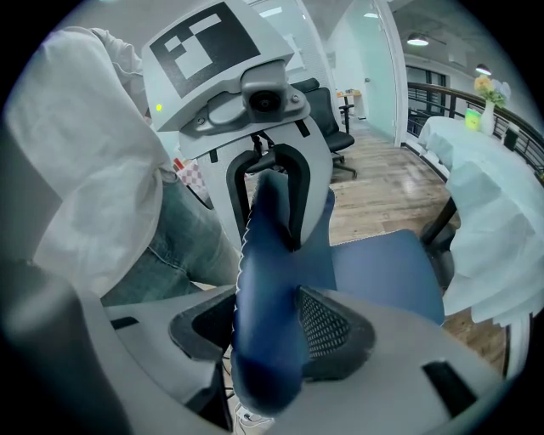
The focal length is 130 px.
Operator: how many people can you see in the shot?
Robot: there's one person, partly in view on the left.
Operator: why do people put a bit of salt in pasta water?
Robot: it seasons the pasta as it cooks so it doesn't taste bland.
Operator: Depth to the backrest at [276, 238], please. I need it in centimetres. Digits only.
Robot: 11.4
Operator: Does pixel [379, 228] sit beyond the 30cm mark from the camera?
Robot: yes
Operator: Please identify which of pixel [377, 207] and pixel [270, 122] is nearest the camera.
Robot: pixel [270, 122]
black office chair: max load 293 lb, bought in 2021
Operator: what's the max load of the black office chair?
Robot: the black office chair's max load is 293 lb.
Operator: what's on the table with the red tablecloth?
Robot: the tablecloth is actually white, and it has a vase of flowers and a green cup on it.
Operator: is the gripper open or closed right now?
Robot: partly open, around something blue
